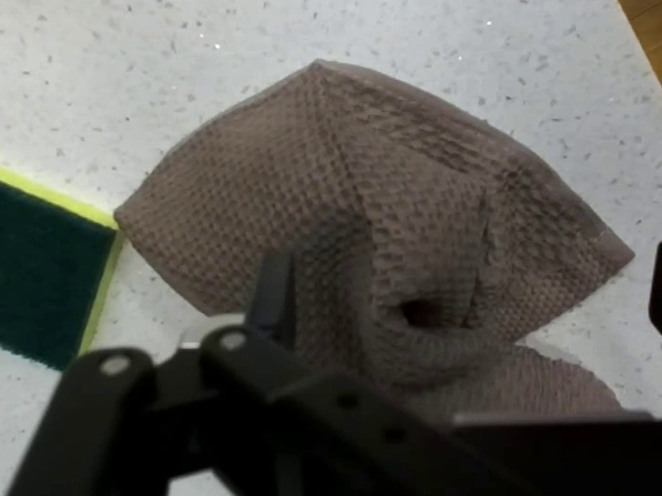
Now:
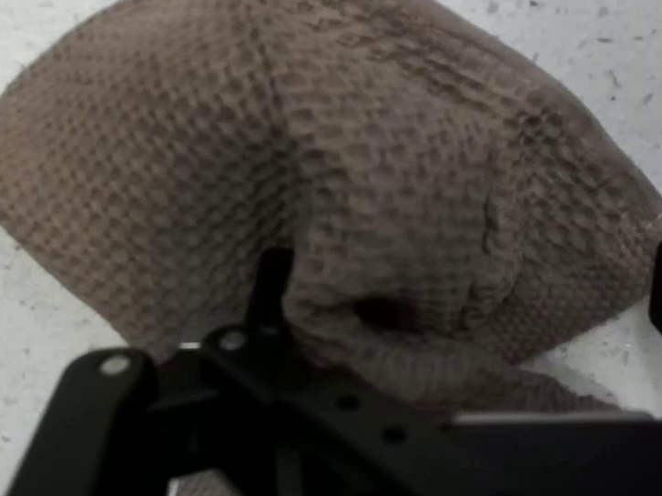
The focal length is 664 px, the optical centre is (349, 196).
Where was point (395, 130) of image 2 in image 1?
[421, 191]
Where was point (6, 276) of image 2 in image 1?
[143, 300]
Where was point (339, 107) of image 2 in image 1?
[386, 181]
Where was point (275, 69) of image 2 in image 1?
[347, 159]
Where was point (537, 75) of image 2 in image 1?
[513, 144]
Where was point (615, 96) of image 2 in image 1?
[565, 155]
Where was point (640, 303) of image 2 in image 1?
[595, 294]
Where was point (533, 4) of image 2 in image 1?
[508, 98]
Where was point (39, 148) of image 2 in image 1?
[187, 208]
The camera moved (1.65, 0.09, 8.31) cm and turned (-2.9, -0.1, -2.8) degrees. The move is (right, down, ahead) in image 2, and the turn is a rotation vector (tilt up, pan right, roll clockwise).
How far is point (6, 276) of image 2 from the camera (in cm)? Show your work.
In image 1: (143, 300)
Lens distortion: small
Corrected for the turn = (143, 300) rotated by (2.9, 0.1, 2.8) degrees = (142, 256)
Shift in x = 142 - 6 = 136 px
Pixels from centre = 142 - 349 = -207 px
Depth = (focal length * move right - pixels from centre * move ahead) / shift = (664 * 1.65 - (-207) * 8.31) / 136 = (1095.6 - (-1720.17)) / 136 = 2815.77 / 136 = 20.7 cm
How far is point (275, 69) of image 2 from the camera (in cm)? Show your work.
In image 1: (347, 159)
Lens distortion: small
Corrected for the turn = (347, 159) rotated by (2.9, 0.1, 2.8) degrees = (351, 125)
Shift in x = 351 - 275 = 76 px
Pixels from centre = 351 - 349 = 2 px
Depth = (focal length * move right - pixels from centre * move ahead) / shift = (664 * 1.65 - 2 * 8.31) / 76 = (1095.6 - 16.62) / 76 = 1078.98 / 76 = 14.2 cm
